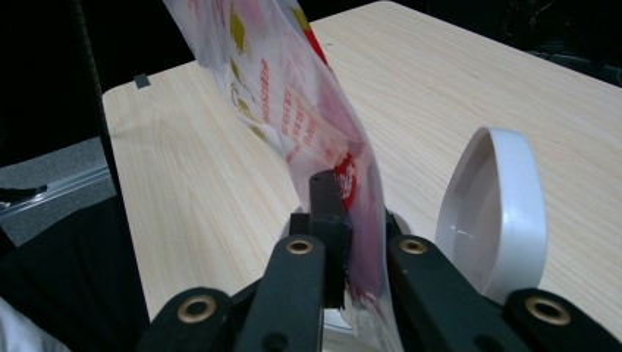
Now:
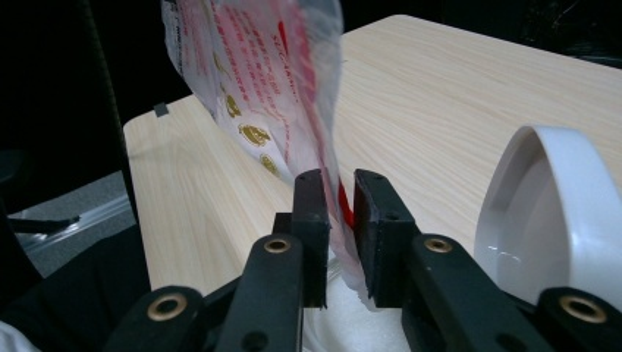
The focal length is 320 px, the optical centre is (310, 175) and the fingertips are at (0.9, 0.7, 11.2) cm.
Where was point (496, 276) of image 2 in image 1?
[453, 251]
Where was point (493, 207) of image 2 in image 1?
[454, 193]
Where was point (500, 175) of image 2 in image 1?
[461, 167]
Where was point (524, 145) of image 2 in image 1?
[480, 144]
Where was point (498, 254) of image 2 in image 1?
[455, 232]
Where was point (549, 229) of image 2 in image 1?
[496, 213]
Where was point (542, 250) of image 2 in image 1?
[489, 229]
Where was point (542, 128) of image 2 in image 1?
[495, 130]
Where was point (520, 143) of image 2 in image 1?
[477, 142]
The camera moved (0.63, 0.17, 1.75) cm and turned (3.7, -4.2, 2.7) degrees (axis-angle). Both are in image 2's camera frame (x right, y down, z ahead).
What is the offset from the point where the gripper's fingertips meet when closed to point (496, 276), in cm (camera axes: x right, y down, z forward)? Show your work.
In image 1: (453, 251)
Lens distortion: small
Without the rotation = (453, 251) rotated by (-3.7, 4.2, -2.7) degrees = (489, 269)
Parallax in x = 489 − 496 = -7 px, too small to triangulate
Depth by eye ≈ 13.4 cm
Right of the camera = (x − centre x) × depth ÷ focal length = (496 − 310) × 13.4 ÷ 320 = 7.8 cm
Down from the camera = (y − centre y) × depth ÷ focal length = (276 − 175) × 13.4 ÷ 320 = 4.2 cm
From the fingertips = (right, down, depth) − fingertips = (7.8, 4.2, 13.4) − (0.9, 0.7, 11.2) = (6.9, 3.5, 2.2) cm
If I closed now, would that point be between the fingertips? no
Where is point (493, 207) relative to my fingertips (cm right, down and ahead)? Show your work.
In image 1: (454, 193)
Lens distortion: small
Without the rotation = (454, 193) rotated by (-3.7, 4.2, -2.7) degrees = (485, 207)
Parallax in x = 485 − 493 = -8 px, too small to triangulate
Depth by eye ≈ 13.6 cm
Right of the camera = (x − centre x) × depth ÷ focal length = (493 − 310) × 13.6 ÷ 320 = 7.8 cm
Down from the camera = (y − centre y) × depth ÷ focal length = (207 − 175) × 13.6 ÷ 320 = 1.4 cm
From the fingertips = (right, down, depth) − fingertips = (7.8, 1.4, 13.6) − (0.9, 0.7, 11.2) = (6.9, 0.7, 2.4) cm
If I closed now, would that point be between the fingertips? no
